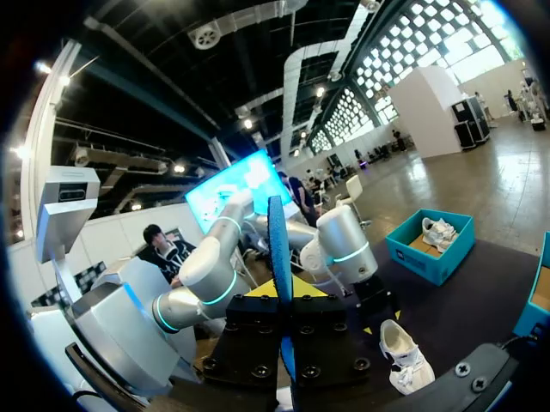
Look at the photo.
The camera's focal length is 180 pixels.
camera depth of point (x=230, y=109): 5.3 metres
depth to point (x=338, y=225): 0.4 metres
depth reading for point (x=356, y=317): 0.6 metres
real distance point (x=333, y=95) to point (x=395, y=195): 5.8 metres
